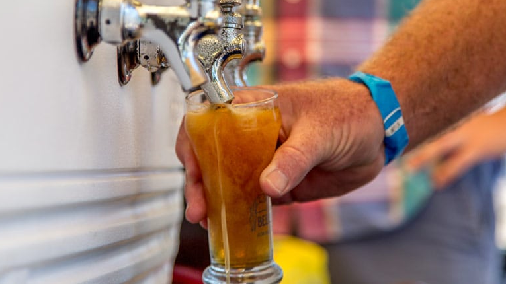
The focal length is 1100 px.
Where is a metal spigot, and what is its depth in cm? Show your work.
Location: (139, 27)
Edges: (76, 2), (203, 69)
Apparent size = √((203 - 76)² + (69 - 2)²) = 144 px
Physical size ≈ 9.0 cm
Distance = focal length × physical size / apparent size = 1100 × 9.0 / 144 = 68.8 cm
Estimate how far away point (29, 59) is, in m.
0.63
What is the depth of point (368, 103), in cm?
89.7
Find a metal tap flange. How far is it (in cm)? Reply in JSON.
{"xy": [86, 13], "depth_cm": 69.3}
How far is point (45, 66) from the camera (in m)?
0.65
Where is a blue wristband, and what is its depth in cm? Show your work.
Location: (387, 113)
Edges: (368, 73), (401, 152)
Apparent size = √((401 - 368)² + (152 - 73)²) = 86 px
Physical size ≈ 7.1 cm
Distance = focal length × physical size / apparent size = 1100 × 7.1 / 86 = 90.8 cm
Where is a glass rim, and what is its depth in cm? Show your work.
Location: (235, 90)
Edges: (184, 98), (278, 94)
Apparent size = √((278 - 184)² + (98 - 94)²) = 94 px
Physical size ≈ 6.8 cm
Distance = focal length × physical size / apparent size = 1100 × 6.8 / 94 = 79.6 cm
